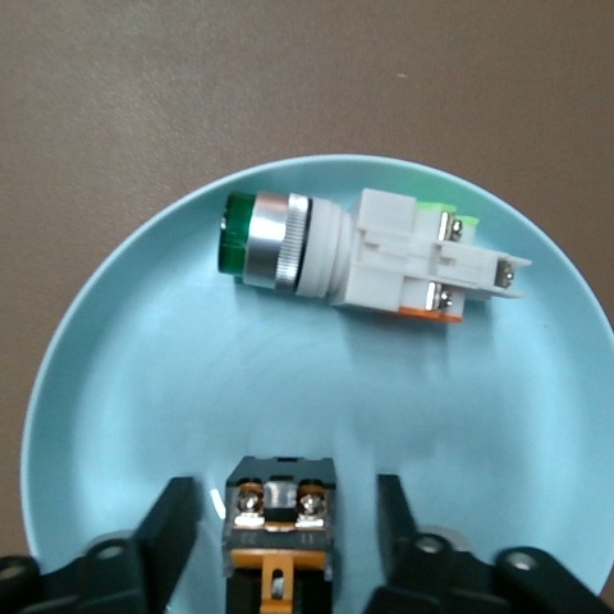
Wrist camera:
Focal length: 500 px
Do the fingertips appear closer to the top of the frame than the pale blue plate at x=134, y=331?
No.

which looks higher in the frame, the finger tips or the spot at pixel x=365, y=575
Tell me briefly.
The finger tips are higher in the frame.

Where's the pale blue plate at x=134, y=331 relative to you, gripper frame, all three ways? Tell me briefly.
Move 1.8 inches left, 2.2 inches up and 0.3 inches back.

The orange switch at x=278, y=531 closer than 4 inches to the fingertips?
yes

